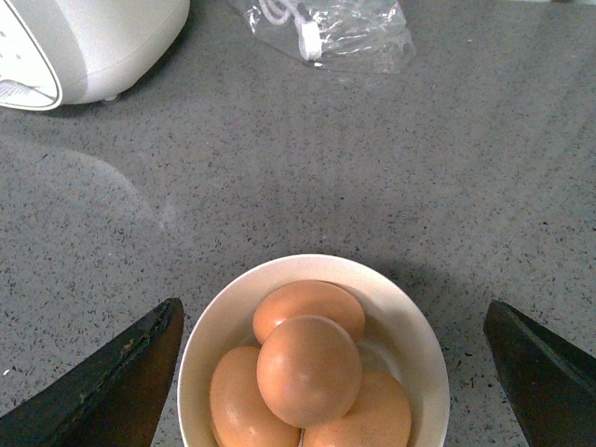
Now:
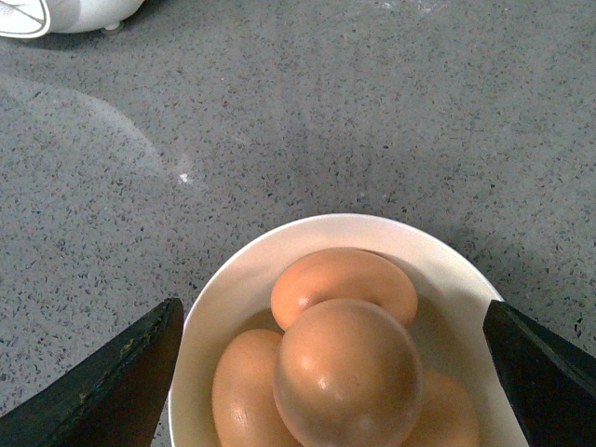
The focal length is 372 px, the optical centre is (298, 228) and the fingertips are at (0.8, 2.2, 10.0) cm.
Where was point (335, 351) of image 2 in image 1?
[299, 349]
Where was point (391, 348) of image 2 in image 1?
[338, 346]
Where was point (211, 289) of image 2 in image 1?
[205, 317]
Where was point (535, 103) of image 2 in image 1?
[456, 162]
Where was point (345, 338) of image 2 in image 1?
[306, 340]
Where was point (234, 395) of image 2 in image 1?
[227, 396]
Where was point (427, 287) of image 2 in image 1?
[373, 309]
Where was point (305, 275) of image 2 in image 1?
[279, 301]
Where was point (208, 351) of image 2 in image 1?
[205, 366]
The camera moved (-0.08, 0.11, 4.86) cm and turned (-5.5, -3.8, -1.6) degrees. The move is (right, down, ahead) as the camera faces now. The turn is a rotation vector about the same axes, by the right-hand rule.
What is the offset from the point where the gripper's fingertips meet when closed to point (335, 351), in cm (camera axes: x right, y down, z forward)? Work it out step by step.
In image 1: (299, 349)
Lens distortion: small
Without the rotation = (299, 349) rotated by (5.5, 3.8, 1.6) degrees = (321, 311)
Disparity in y = 311 - 351 = -40 px
Pixels from centre = 311 - 228 = 83 px
Depth = (focal length * move down - pixels from centre * move ahead) / disparity = (372 * 0.11 - 83 * 4.86) / (-40) = (40.92 - 403.38) / (-40) = -362.46 / (-40) = 9.1 cm
Right of the camera = (x - centre x) * depth / focal length = (335 - 298) * 9.1 / 372 = 0.9 cm
Down from the camera = (y - centre y) * depth / focal length = (351 - 228) * 9.1 / 372 = 3.0 cm
Offset = (right, down, depth) - fingertips = (0.9, 3.0, 9.1) - (0.8, 2.2, 10.0) = (0.1, 0.8, -0.9) cm
Would the fingertips close on that exact spot? yes
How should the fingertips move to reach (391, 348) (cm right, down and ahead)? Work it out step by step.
In image 1: (338, 346)
Lens distortion: small
Without the rotation = (338, 346) rotated by (5.5, 3.8, 1.6) degrees = (359, 310)
Disparity in y = 310 - 348 = -38 px
Pixels from centre = 310 - 228 = 82 px
Depth = (focal length * move down - pixels from centre * move ahead) / disparity = (372 * 0.11 - 82 * 4.86) / (-38) = (40.92 - 398.52) / (-38) = -357.6 / (-38) = 9.4 cm
Right of the camera = (x - centre x) * depth / focal length = (391 - 298) * 9.4 / 372 = 2.4 cm
Down from the camera = (y - centre y) * depth / focal length = (348 - 228) * 9.4 / 372 = 3.0 cm
Offset = (right, down, depth) - fingertips = (2.4, 3.0, 9.4) - (0.8, 2.2, 10.0) = (1.6, 0.8, -0.6) cm
Would the fingertips close on that exact spot? yes
